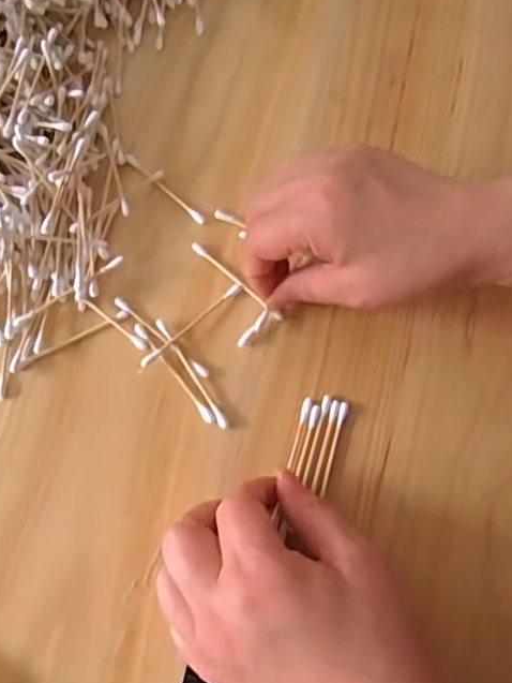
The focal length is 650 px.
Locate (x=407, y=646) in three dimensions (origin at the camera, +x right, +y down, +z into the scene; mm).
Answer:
(57, 114, 259)

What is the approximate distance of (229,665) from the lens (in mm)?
267

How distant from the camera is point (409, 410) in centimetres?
35.2

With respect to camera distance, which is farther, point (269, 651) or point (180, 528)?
point (180, 528)

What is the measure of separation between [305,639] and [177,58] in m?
0.37

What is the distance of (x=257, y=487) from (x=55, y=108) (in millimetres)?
261

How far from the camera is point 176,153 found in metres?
0.41

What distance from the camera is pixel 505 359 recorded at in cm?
36.1

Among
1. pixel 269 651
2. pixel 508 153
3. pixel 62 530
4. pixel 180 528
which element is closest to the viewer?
pixel 269 651

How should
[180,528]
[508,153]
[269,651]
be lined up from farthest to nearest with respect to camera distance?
[508,153] → [180,528] → [269,651]

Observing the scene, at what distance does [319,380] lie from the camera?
1.176 feet

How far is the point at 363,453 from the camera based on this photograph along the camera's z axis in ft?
1.13

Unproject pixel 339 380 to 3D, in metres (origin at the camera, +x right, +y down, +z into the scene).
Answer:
(0.045, 0.020, 0.359)

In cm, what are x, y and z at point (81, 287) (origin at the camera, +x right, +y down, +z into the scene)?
(-10.0, -3.1, 36.6)

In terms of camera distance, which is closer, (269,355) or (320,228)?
(320,228)

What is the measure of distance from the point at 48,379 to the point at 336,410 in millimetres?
159

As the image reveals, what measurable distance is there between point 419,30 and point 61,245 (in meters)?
0.29

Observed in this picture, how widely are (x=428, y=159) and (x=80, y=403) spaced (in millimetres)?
258

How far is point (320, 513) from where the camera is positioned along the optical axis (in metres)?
0.30

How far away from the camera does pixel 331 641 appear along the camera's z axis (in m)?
0.25

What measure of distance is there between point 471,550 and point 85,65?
0.37 metres

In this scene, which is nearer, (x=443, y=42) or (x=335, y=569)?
(x=335, y=569)

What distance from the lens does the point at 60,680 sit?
0.32 m
